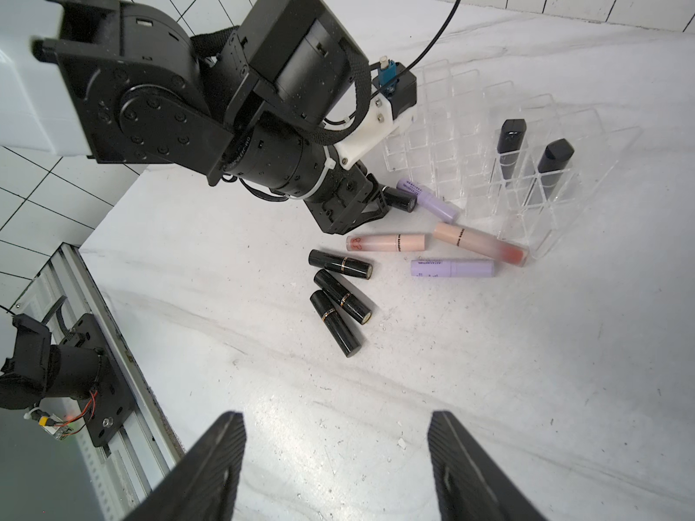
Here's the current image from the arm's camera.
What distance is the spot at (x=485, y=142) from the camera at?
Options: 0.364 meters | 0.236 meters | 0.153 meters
0.364 meters
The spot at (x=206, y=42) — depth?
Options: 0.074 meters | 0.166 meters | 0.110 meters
0.166 meters
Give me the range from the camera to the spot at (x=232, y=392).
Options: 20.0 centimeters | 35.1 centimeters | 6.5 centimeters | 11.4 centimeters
35.1 centimeters
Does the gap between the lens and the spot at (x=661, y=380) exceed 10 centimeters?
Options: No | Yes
Yes
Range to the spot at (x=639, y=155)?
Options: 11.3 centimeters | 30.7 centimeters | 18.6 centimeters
30.7 centimeters
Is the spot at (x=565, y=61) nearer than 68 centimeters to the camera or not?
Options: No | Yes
Yes
